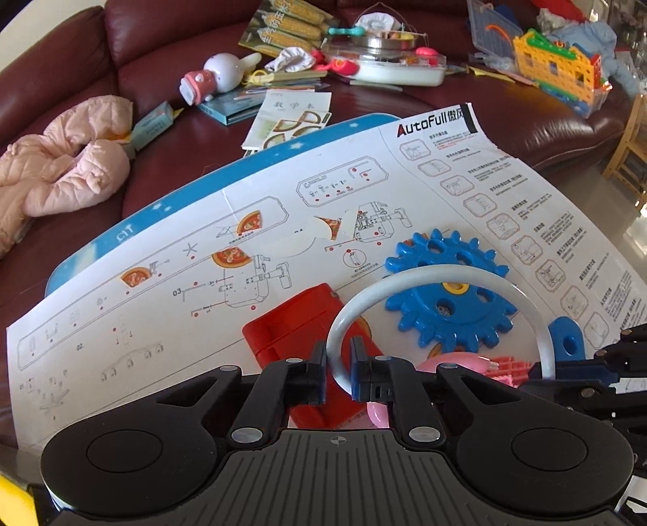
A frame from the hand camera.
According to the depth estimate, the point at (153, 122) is 51.3 cm from the camera.
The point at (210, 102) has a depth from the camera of 56.3 cm.
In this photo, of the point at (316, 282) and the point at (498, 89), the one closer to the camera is the point at (316, 282).
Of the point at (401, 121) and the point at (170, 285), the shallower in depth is the point at (170, 285).
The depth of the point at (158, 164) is 47.2 cm.
